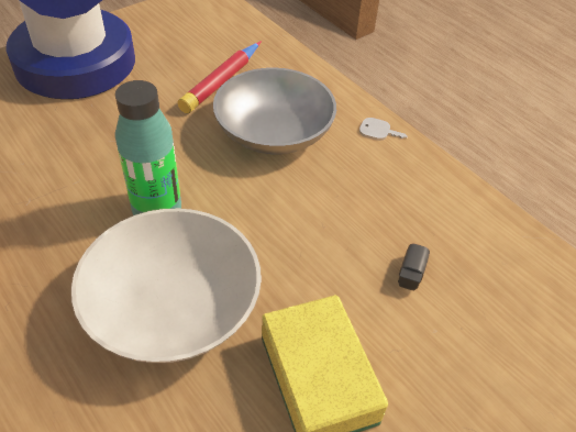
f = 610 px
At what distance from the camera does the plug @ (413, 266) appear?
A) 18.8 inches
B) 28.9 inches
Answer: A
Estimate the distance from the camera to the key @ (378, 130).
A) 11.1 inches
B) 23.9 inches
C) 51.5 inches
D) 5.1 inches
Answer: B
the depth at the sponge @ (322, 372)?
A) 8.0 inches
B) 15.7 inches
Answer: B
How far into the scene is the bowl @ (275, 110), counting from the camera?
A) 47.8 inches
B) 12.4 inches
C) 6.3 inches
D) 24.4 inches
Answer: D
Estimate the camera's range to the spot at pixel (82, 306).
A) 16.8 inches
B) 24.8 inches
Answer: A
